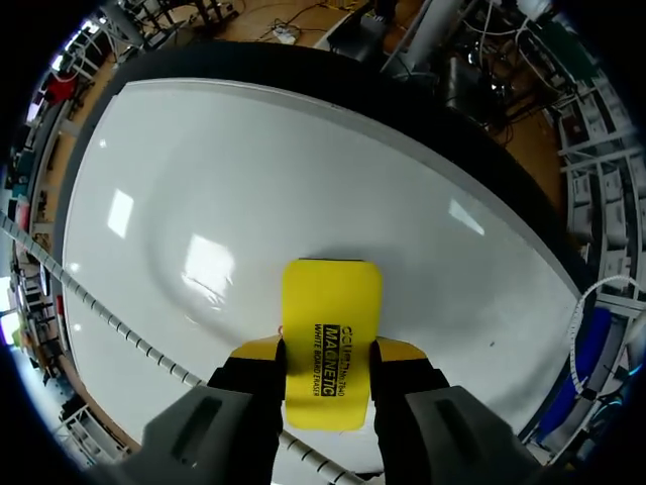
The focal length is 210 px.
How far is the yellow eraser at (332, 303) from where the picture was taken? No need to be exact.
The camera is separated from the yellow eraser at (332, 303) by 10 centimetres.
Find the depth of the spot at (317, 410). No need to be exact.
Relative to the camera, the spot at (317, 410) sits at a depth of 9 centimetres.
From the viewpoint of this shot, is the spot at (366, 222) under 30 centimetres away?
Yes.
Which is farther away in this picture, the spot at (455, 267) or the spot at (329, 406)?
Of the spot at (455, 267) and the spot at (329, 406), the more distant from the viewpoint is the spot at (455, 267).
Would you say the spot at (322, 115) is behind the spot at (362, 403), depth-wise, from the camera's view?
Yes.
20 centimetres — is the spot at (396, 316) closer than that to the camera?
Yes.
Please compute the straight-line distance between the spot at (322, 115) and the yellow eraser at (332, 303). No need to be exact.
Measured in 3D, the distance from the spot at (322, 115) to the yellow eraser at (332, 303) is 13 centimetres.
